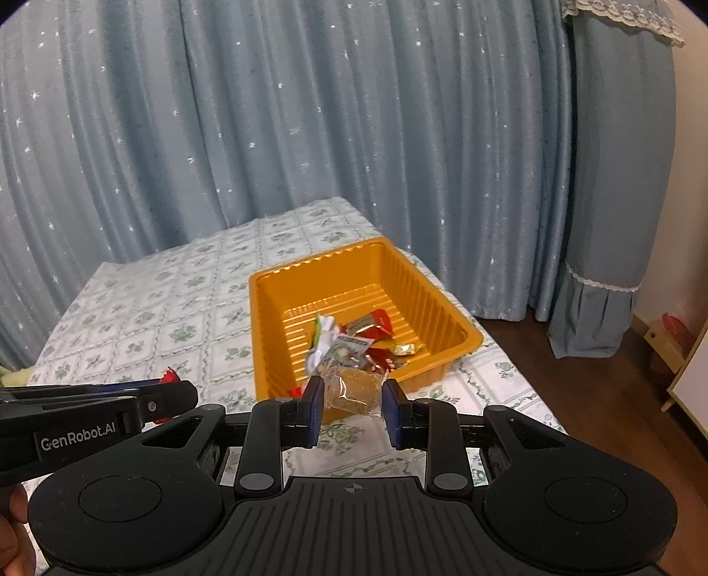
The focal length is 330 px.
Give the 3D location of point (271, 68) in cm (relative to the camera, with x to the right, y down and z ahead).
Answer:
(-21.4, -62.7, 69.0)

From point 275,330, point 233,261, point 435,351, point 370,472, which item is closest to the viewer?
point 370,472

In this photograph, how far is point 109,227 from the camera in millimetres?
781

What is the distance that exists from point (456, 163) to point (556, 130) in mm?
446

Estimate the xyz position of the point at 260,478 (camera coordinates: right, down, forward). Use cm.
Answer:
(-1.8, 3.4, 5.8)

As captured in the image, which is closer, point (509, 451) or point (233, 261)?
point (509, 451)

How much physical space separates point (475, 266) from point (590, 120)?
762 millimetres

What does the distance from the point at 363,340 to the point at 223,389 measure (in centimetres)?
18.8

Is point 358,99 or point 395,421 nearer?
point 395,421

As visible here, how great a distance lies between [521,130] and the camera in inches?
37.70

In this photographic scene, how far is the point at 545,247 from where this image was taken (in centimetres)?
121.2

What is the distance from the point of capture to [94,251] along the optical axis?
2.589ft

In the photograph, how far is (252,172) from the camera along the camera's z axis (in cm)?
86.5

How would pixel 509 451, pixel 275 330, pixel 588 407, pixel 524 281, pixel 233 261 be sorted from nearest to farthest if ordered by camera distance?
pixel 509 451 < pixel 275 330 < pixel 233 261 < pixel 588 407 < pixel 524 281

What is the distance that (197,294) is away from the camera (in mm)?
583

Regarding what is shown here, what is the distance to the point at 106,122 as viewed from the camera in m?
0.618

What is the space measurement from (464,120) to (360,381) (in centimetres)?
108.0

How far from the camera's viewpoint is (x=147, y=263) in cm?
77.5

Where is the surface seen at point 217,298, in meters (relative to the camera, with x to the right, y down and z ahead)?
(-0.242, -0.015, 0.559)

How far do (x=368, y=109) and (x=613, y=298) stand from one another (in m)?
1.122

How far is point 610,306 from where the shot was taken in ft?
3.334

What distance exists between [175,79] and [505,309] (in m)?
1.515

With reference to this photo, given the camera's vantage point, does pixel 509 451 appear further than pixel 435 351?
No
